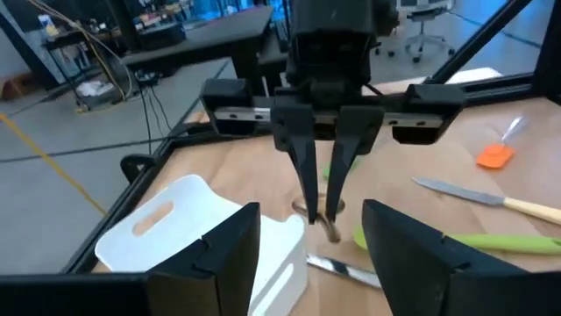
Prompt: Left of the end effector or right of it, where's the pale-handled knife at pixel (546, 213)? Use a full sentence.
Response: To grasp the pale-handled knife at pixel (546, 213), the jaws have to slide right.

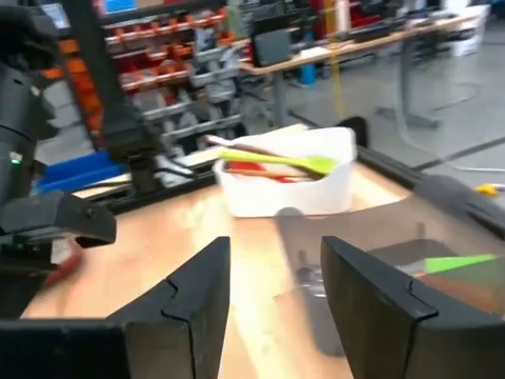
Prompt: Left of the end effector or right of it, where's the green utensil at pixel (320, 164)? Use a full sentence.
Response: To grasp the green utensil at pixel (320, 164), the jaws have to slide right.

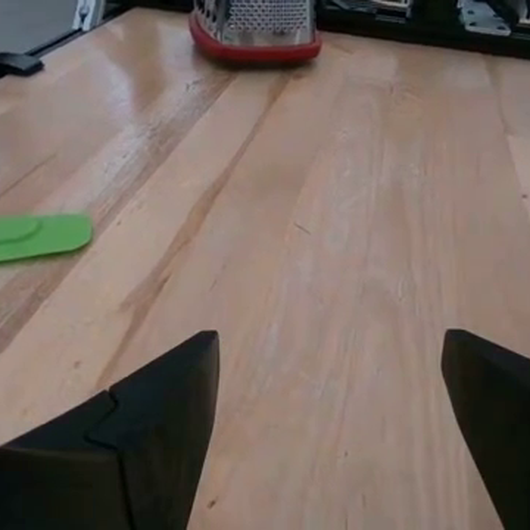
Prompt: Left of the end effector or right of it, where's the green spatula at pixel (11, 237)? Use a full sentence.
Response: To grasp the green spatula at pixel (11, 237), the jaws have to slide left.

